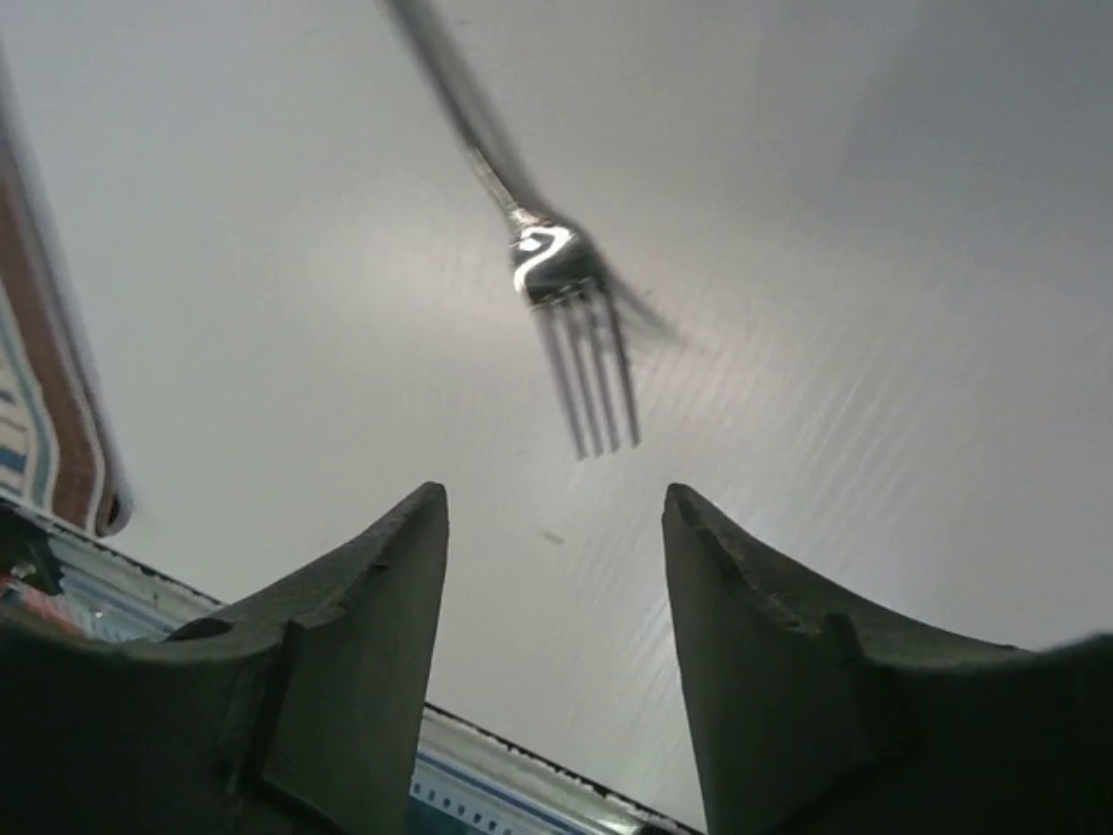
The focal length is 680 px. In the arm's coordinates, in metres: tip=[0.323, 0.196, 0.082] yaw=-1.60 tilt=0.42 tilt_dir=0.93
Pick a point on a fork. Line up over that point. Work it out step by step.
Fork: pixel (562, 277)
Going straight down, the gripper lands at: (635, 339)
Offset right in the picture ≈ -0.023 m
Offset up in the picture ≈ 0.016 m
Picture right, in the arm's axes = (cos(yaw), sin(yaw)) = (cos(-1.60), sin(-1.60)) = (-0.029, -1.000)
Picture up, in the arm's axes = (-sin(yaw), cos(yaw)) = (1.000, -0.029)
Move = offset right * picture right + offset up * picture up = -0.023 * (-0.029, -1.000) + 0.016 * (1.000, -0.029) = (0.017, 0.023) m
Goal = tip + move = (0.323, 0.196) + (0.017, 0.023) = (0.340, 0.219) m
Distance to move = sqrt(0.017^2 + 0.023^2) = 0.029 m
Lined up before moving (within 0.02 m)? 0.029 >= 0.02, so no
